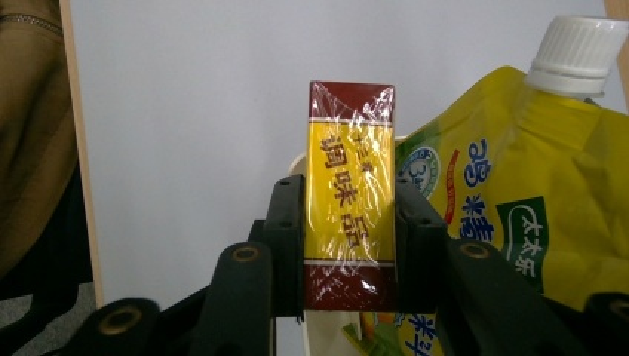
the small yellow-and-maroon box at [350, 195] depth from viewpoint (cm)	9.1
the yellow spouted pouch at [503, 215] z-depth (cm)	12.5
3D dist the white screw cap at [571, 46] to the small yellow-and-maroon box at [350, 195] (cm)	7.7
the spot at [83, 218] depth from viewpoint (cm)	31.6
